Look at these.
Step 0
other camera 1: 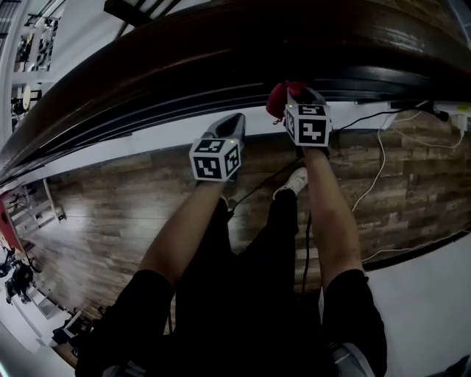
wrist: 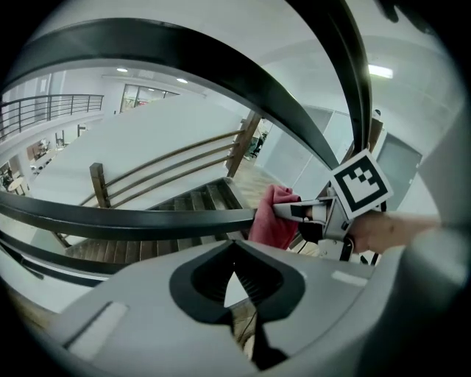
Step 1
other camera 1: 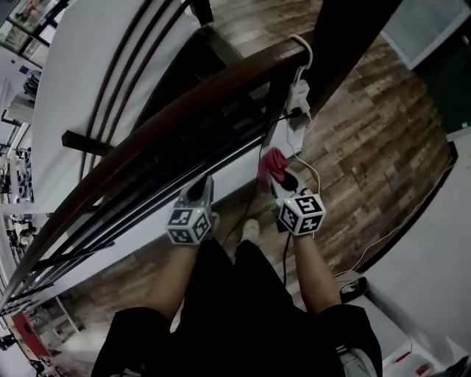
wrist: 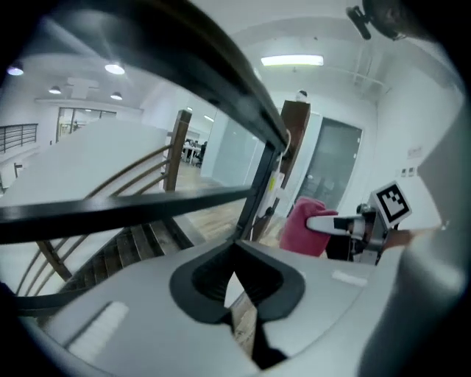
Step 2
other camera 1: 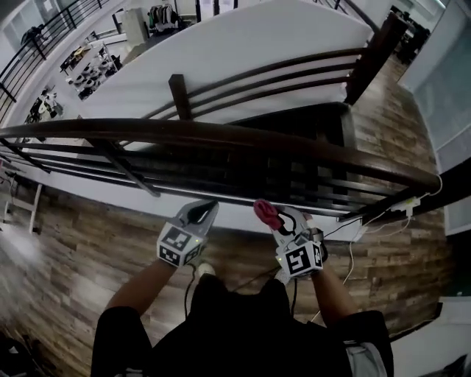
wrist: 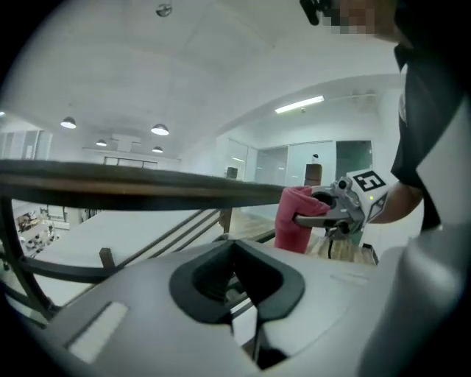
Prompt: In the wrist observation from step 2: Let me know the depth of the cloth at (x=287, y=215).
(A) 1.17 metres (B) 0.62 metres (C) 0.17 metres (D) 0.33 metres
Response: C

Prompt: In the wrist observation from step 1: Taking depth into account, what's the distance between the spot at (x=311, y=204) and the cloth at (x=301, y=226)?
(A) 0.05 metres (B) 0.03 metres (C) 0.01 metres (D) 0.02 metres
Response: A

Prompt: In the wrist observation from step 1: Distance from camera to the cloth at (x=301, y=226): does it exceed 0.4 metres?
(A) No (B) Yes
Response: A

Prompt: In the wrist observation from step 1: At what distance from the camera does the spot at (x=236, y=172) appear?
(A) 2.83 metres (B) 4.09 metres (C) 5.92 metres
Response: A

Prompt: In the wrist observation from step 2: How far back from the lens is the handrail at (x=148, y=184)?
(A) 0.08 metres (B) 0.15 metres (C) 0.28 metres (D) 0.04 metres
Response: B

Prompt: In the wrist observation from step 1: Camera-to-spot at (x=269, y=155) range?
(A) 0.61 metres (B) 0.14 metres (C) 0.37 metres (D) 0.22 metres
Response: C

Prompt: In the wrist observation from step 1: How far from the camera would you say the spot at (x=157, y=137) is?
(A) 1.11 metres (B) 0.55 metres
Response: A

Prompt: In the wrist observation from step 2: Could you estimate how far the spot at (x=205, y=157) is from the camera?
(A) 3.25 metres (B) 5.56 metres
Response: A

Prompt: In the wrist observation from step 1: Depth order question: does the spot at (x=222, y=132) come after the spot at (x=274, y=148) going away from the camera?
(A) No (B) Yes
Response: B

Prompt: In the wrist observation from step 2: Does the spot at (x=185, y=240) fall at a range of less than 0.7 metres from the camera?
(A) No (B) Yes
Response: A

